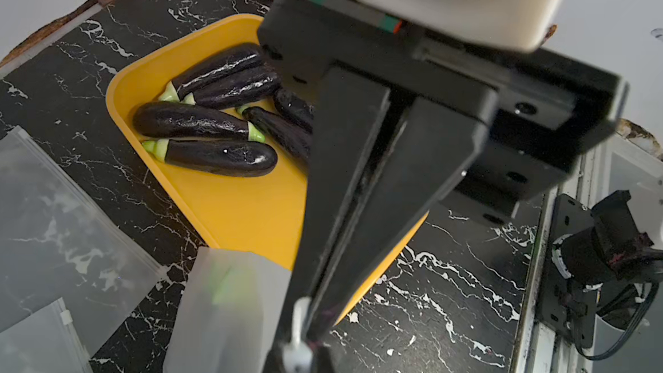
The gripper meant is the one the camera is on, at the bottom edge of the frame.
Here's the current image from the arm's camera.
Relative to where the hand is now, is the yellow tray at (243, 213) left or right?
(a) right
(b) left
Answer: (b) left
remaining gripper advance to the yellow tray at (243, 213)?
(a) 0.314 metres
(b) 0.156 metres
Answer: (a) 0.314 metres
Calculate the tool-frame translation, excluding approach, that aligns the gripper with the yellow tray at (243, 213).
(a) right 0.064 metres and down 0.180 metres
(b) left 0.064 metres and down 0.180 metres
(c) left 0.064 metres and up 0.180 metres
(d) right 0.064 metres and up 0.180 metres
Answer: (b) left 0.064 metres and down 0.180 metres
